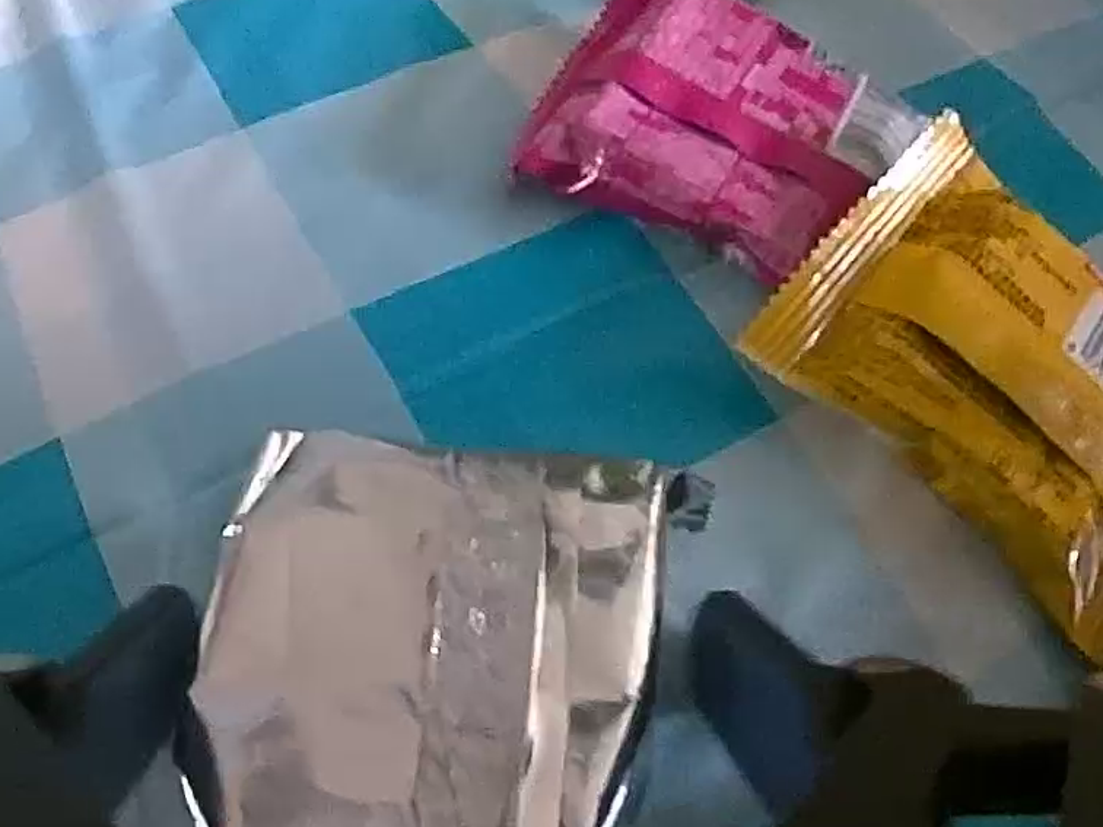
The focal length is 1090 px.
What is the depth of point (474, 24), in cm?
24.1
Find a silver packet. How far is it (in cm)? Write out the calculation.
Location: (425, 681)
Edges: (200, 661), (644, 704)
Size in pixels = √((644 − 200)² + (704 − 661)²) = 446 px
Real size ≈ 5.6 cm
Depth = focal length × real size ÷ size in pixels = 1090 × 5.6 ÷ 446 = 13.7 cm
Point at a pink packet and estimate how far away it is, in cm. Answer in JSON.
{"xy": [692, 114], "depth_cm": 19.8}
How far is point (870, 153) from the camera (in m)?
0.198
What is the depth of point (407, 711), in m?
0.127
